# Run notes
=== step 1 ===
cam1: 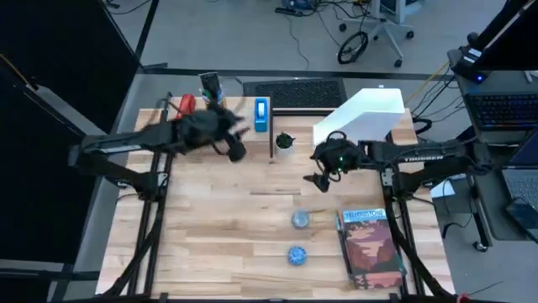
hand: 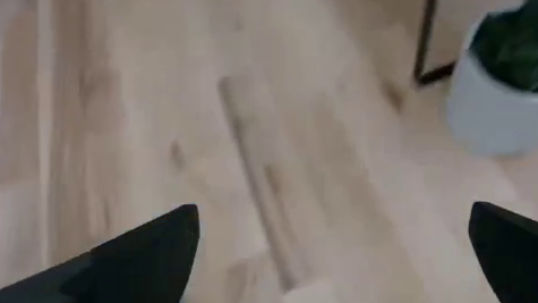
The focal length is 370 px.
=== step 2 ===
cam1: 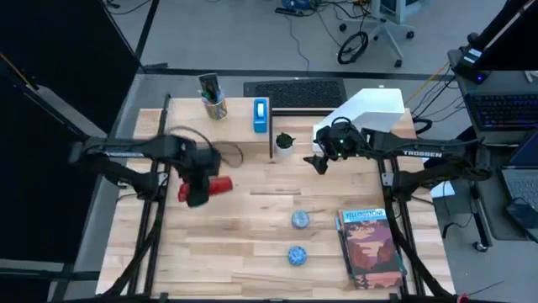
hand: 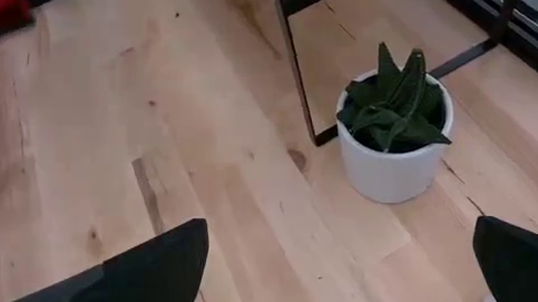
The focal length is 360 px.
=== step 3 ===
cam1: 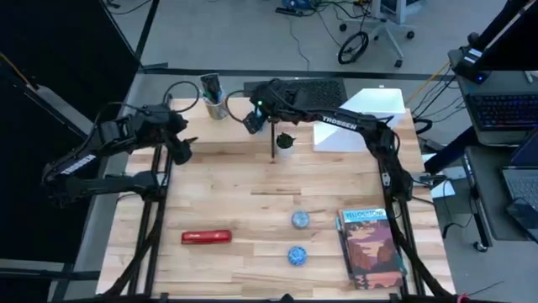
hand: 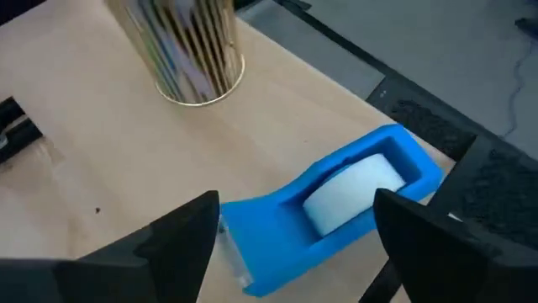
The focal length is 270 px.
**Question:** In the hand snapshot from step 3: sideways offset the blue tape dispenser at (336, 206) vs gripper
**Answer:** Probably 2 centimeters to the right.

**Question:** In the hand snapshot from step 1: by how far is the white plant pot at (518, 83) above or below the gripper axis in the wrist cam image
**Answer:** Shift 2 centimeters up to line up.

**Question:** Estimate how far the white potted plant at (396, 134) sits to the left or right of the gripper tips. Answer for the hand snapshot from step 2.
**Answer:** I'd say 4 centimeters to the right.

